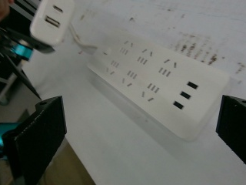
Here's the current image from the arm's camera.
Calculate the distance from the spot at x=110, y=8 to the charger at x=52, y=19. No need to be exact.
Answer:
Approx. 11 in
Does the charger at x=52, y=19 fall at a range of less than 10 in from the camera? True or false?
Answer:
True
Estimate the distance between the camera and the spot at x=134, y=126. No need to be exact.
Answer:
Approx. 10 in
How far does the camera sit from the spot at x=77, y=65? No need to be exact.
Answer:
Approx. 15 in
How far off is the spot at x=35, y=28 from whoever took this picture? No need to be exact.
Answer:
Approx. 6 in
Is the spot at x=110, y=8 nearer to the camera than the spot at x=205, y=95, or the other way round?
Answer:
The spot at x=205, y=95
